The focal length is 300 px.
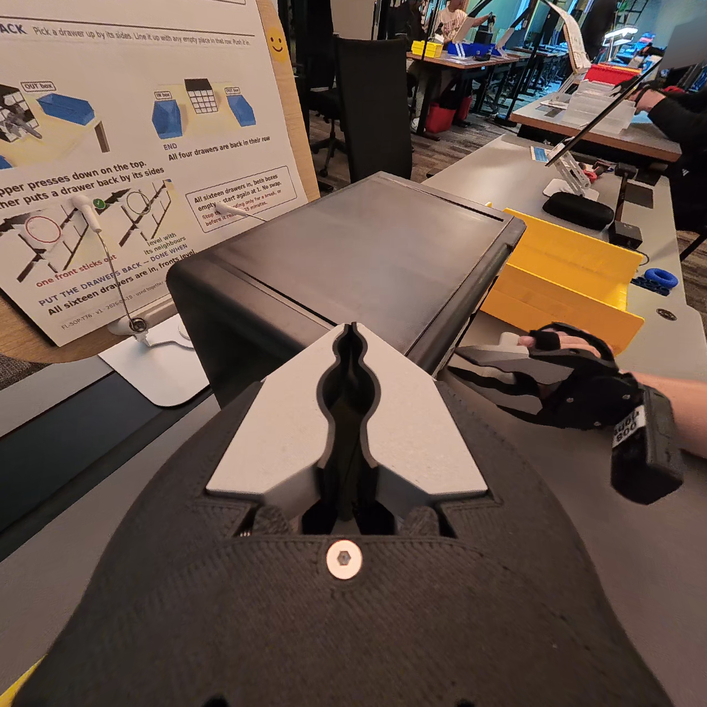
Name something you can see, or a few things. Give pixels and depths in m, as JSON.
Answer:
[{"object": "white numbered label", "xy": [627, 428], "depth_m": 0.262}, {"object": "large white instruction sheet", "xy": [134, 153], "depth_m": 0.225}, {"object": "yellow smiley", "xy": [277, 40], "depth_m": 0.294}]

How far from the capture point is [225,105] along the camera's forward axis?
26.6 cm

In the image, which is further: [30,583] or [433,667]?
[30,583]

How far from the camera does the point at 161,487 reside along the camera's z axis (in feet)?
0.216

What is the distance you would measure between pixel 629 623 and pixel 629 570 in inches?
1.82

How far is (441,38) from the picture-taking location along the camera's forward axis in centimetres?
345.4

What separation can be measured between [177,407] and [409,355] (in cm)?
31.1

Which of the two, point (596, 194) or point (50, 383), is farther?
point (596, 194)

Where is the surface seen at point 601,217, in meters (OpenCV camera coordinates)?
(0.718, -0.395, 0.859)

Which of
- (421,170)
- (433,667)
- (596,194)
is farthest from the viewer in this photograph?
(421,170)

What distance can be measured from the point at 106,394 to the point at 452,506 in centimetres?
42.0

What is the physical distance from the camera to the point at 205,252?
0.188m

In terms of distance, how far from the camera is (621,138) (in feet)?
4.469

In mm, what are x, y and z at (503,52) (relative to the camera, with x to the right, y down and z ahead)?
(2172, -4363, 4294)

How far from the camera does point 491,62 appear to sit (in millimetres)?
3581

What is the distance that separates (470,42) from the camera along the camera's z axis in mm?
4036

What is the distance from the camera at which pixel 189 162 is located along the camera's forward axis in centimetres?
25.5

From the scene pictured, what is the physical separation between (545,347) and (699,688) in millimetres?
296
